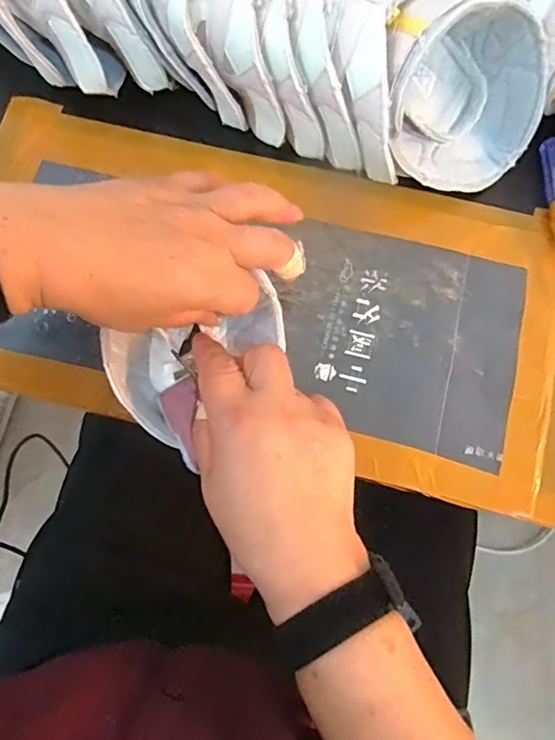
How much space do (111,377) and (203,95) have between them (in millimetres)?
214

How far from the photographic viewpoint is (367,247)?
364 millimetres

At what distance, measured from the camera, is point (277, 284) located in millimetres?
356

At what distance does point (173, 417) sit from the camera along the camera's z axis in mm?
317

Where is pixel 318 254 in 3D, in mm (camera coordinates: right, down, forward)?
(27, -80, 360)

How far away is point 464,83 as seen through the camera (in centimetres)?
35.5

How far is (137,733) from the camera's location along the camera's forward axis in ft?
0.761

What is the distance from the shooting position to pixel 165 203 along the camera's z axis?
26.7cm

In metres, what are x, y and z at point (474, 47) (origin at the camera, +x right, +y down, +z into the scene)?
(0.128, -0.212, 0.341)

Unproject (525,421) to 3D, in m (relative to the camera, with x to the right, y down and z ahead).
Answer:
(0.154, 0.032, 0.335)

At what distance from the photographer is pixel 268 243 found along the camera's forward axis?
0.289 m

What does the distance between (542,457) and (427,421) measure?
7.2cm

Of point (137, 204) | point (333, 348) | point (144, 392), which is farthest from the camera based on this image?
point (333, 348)

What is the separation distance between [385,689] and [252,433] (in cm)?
13.0

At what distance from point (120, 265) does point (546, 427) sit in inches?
10.70

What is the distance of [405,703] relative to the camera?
24.1cm

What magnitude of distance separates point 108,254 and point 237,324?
118 millimetres

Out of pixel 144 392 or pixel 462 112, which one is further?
pixel 462 112

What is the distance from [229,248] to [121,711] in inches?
9.04

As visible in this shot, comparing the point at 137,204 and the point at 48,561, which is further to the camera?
the point at 48,561

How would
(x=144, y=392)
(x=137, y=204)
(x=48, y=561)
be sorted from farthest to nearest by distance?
(x=48, y=561) > (x=144, y=392) > (x=137, y=204)

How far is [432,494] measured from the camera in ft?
1.068
